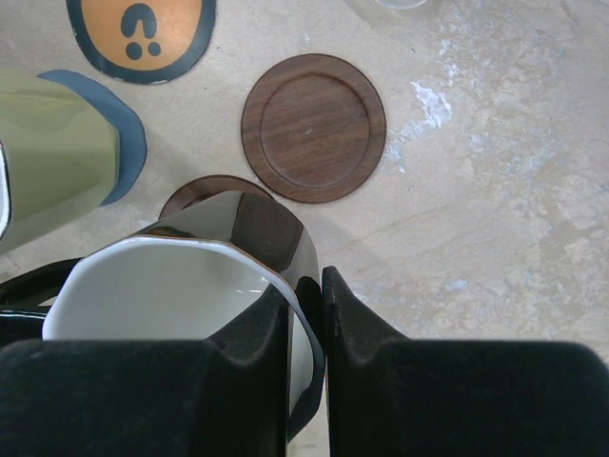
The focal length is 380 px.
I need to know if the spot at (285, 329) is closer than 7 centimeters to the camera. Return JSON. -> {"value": false}
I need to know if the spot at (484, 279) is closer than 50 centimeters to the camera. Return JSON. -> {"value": true}
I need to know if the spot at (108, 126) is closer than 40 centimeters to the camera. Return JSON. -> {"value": true}
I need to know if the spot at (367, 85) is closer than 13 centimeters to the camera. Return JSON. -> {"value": false}
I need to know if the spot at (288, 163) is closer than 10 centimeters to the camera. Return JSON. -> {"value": false}
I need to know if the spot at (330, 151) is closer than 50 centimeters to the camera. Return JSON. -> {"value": true}
